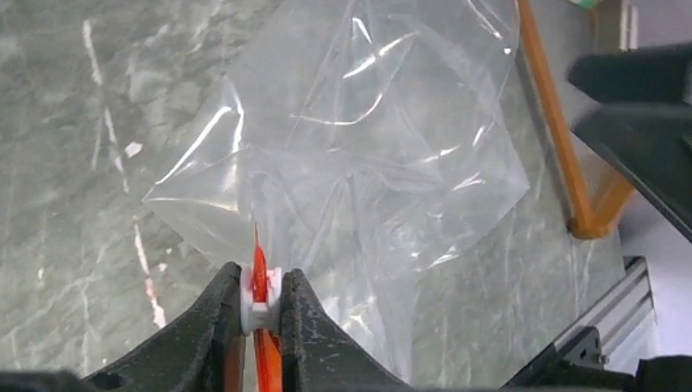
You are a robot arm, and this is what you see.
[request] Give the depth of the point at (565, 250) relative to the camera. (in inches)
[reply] 23.7in
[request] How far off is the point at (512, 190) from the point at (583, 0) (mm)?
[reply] 234mm
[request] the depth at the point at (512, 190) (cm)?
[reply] 53.2cm
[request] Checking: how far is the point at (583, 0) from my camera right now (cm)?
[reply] 61.6cm
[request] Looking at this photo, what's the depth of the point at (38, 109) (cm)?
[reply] 23.9cm
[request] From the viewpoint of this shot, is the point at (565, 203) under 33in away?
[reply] Yes
